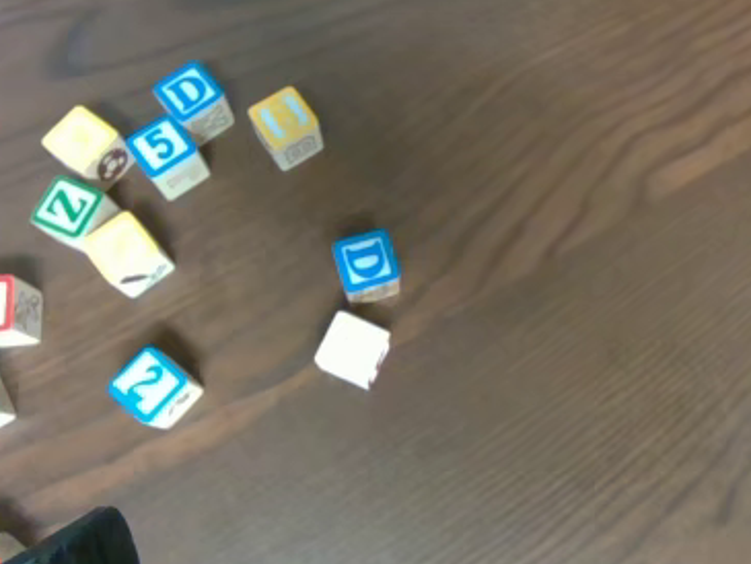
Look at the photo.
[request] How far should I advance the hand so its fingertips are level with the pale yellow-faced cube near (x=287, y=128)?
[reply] approx. 12.9in
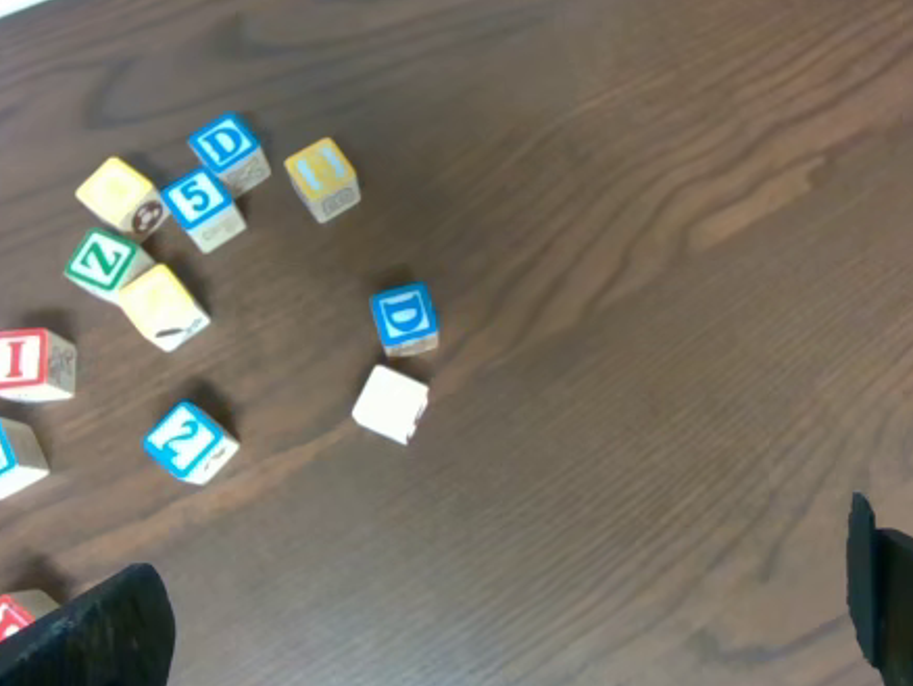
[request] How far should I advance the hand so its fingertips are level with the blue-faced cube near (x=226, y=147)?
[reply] approx. 13.2in
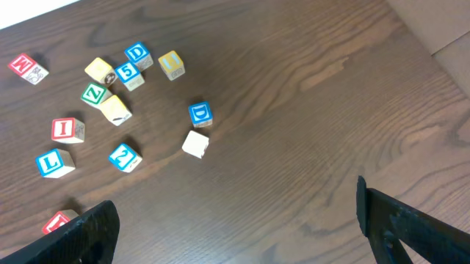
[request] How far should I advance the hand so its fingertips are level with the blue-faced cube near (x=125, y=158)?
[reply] approx. 8.8in
